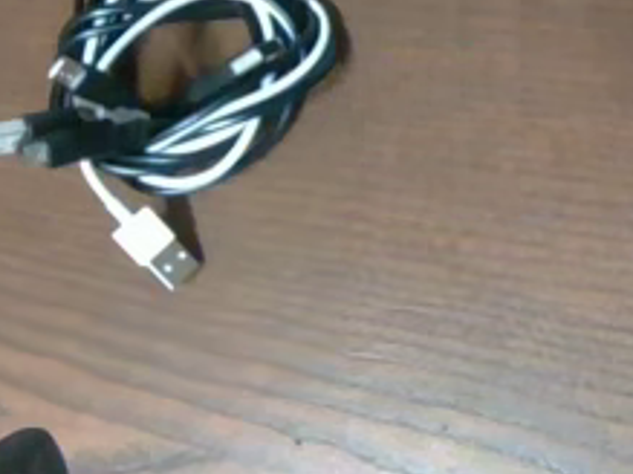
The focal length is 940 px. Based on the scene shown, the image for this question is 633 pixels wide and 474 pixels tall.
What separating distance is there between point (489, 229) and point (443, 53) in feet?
0.196

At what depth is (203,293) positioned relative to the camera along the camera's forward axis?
31.8cm

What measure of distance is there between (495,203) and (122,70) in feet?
0.445

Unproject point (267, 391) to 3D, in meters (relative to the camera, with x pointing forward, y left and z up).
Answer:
(0.306, 0.014, -0.048)

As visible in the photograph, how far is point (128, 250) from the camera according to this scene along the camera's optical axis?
12.36 inches

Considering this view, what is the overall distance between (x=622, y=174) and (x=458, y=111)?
0.184 ft

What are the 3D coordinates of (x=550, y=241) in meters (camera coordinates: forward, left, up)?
(0.279, -0.071, -0.001)

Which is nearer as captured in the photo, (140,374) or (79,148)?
(79,148)

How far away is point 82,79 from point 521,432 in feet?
0.551

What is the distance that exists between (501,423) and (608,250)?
0.200 feet

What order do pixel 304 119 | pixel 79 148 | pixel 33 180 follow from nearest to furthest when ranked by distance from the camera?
1. pixel 79 148
2. pixel 304 119
3. pixel 33 180

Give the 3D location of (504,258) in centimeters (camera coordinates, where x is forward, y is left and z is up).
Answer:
(28.4, -5.8, -0.7)

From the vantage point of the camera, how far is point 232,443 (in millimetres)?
308

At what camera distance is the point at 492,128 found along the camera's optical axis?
290 mm

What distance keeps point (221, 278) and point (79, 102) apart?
7.0 cm

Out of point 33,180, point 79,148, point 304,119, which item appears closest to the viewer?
point 79,148

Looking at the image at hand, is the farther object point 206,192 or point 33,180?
point 33,180

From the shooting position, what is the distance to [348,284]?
30.1cm

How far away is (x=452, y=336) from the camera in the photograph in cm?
28.7

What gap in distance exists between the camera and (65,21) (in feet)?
1.148

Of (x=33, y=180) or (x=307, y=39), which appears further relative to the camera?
(x=33, y=180)

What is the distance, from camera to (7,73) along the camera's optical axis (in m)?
0.356

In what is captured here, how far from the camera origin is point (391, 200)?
29.9 centimetres
